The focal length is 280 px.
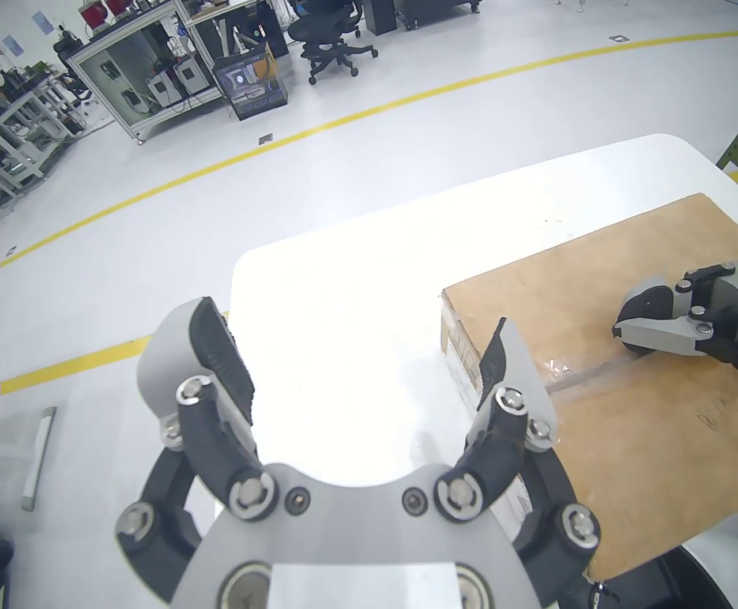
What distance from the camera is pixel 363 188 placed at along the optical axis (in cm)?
159.2

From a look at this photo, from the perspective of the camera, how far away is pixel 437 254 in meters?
0.499

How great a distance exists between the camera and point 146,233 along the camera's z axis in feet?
6.130

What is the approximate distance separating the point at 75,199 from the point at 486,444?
3.807 m

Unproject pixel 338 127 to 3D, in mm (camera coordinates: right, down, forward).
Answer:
(-153, -1319, 1984)

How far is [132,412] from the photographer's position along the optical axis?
1.191 meters

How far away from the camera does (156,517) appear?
62 millimetres

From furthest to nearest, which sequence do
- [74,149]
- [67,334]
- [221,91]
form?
1. [74,149]
2. [221,91]
3. [67,334]

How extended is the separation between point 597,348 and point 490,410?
20.4 centimetres

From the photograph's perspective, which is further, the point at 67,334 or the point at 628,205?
the point at 67,334

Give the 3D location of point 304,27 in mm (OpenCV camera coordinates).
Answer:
(-471, -2415, 2233)

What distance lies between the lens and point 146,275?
1.640 meters

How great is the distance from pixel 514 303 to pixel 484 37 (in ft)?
10.849

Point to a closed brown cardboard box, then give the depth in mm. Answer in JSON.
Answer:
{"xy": [634, 414], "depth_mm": 188}

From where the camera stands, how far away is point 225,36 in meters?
2.127

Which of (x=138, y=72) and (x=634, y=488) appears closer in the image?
(x=634, y=488)

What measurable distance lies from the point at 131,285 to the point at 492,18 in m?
3.958

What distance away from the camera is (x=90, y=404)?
4.133ft
